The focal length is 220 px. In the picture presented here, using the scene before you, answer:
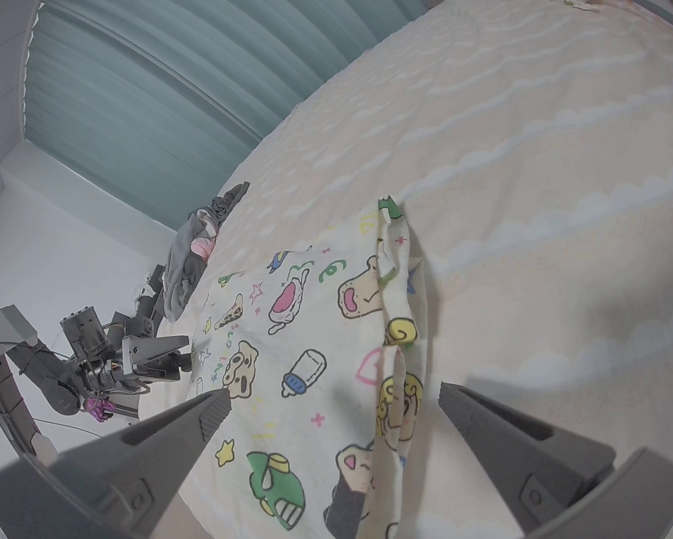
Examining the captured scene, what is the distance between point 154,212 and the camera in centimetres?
196.7

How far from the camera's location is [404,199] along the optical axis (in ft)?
0.60

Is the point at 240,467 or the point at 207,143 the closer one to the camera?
the point at 240,467

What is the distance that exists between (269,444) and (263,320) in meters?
0.10

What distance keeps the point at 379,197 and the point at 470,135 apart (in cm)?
10.0

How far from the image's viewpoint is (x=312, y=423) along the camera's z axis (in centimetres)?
10.4

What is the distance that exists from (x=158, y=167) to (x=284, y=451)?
2.31m

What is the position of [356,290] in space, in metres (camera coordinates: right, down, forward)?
(0.012, 0.013, 0.131)

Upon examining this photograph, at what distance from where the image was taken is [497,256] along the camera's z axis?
113mm

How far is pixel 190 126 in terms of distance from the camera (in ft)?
4.16

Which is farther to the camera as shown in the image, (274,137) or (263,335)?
(274,137)

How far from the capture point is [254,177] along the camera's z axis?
0.71 m

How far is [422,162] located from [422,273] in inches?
4.45

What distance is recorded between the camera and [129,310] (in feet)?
5.82

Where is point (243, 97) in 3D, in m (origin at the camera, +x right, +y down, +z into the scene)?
(-0.579, -1.106, 1.148)

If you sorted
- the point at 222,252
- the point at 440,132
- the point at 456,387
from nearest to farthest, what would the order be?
the point at 456,387
the point at 440,132
the point at 222,252

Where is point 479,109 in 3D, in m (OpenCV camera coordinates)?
(0.139, -0.156, 0.167)

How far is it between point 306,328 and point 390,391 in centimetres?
6.8

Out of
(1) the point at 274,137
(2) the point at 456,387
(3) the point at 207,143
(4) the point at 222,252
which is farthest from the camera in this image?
(3) the point at 207,143

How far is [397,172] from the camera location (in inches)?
8.03

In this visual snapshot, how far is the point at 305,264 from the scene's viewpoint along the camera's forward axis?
17.8 cm

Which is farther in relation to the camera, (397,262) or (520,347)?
(397,262)

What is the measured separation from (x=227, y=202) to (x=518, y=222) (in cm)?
83.0
